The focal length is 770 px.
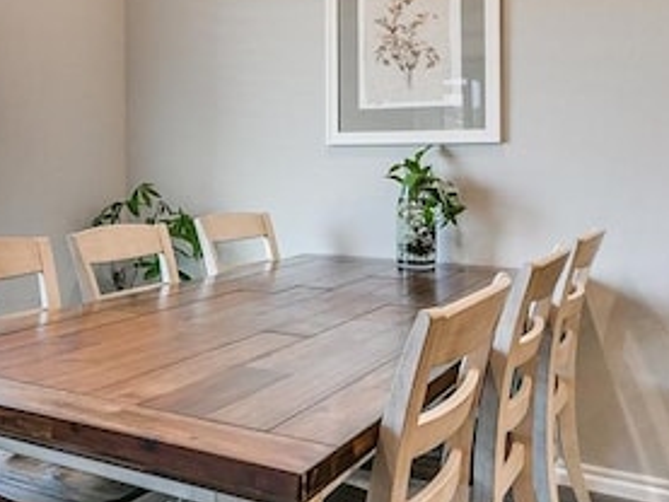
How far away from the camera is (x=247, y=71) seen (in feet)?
11.1

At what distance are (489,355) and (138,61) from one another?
8.69ft

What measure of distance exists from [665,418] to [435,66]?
1.46 meters

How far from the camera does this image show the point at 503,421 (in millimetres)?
1707

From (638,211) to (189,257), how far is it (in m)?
1.91

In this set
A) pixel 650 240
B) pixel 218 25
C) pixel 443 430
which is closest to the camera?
pixel 443 430

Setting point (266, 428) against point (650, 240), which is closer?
point (266, 428)

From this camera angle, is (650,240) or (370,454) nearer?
(370,454)

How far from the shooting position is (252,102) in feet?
11.1

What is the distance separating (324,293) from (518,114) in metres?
1.13

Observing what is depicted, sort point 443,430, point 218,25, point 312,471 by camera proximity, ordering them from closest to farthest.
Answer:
point 312,471, point 443,430, point 218,25

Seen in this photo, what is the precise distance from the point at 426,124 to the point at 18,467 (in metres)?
1.97

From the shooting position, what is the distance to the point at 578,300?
2404mm

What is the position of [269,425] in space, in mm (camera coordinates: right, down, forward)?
(-101, 251, 1171)

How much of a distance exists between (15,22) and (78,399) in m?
2.34

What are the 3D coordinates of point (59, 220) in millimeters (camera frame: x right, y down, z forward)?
(-1236, -137, 3345)

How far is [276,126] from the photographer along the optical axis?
11.0 feet

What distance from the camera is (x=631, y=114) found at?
2.77m

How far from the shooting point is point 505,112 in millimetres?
2935

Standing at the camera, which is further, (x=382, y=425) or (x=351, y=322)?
(x=351, y=322)

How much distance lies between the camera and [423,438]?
123 cm

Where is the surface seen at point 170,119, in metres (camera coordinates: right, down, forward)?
(-0.79, -0.63, 3.59)

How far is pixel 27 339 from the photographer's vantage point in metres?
1.62
